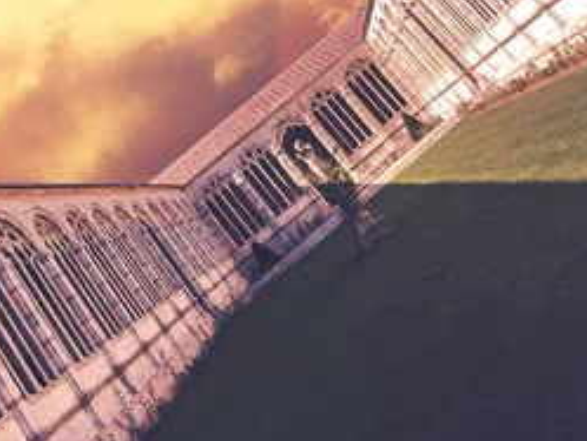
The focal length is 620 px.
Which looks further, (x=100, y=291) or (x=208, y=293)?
(x=208, y=293)

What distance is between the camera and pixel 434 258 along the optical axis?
37.3 feet

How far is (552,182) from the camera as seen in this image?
10.2 metres

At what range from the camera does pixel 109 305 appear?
22.2 metres

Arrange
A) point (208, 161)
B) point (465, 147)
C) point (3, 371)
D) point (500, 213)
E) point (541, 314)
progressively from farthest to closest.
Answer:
point (208, 161) → point (465, 147) → point (3, 371) → point (500, 213) → point (541, 314)

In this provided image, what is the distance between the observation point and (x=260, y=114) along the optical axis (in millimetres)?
40771

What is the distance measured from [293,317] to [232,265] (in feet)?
67.8

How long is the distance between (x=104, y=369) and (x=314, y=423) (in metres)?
11.3

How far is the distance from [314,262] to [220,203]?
17.2m

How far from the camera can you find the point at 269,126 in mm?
40518

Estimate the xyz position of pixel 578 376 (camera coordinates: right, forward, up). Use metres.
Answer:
(2.41, 5.43, -1.28)

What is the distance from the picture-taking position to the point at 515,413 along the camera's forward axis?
5628 millimetres

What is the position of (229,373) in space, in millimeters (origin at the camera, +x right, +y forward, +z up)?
(-1703, 17354, -4020)

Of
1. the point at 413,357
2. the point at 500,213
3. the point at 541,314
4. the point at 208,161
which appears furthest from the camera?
the point at 208,161

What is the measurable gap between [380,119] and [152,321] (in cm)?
2320

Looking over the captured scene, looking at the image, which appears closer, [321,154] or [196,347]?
[196,347]

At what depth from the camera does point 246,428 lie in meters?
11.1

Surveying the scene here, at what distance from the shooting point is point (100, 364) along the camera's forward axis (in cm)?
1843

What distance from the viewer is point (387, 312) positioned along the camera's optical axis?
1065 cm

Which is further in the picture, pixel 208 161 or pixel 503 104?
pixel 208 161

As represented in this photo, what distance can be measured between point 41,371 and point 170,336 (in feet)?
29.8

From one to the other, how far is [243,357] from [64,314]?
19.4ft

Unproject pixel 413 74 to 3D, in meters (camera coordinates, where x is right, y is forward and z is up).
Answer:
(7.80, 39.35, 9.57)
